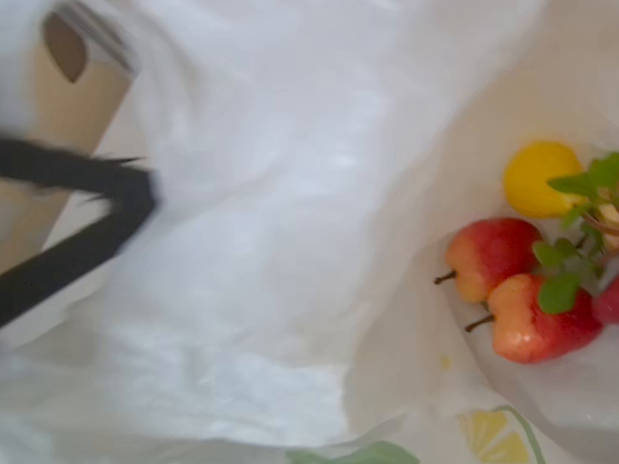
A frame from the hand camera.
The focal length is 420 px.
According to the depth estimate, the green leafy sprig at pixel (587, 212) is twenty-four centimetres from the camera.
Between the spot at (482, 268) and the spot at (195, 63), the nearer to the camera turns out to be the spot at (195, 63).
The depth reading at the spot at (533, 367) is twenty-five centimetres.
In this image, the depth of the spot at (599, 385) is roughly twenty-two centimetres.
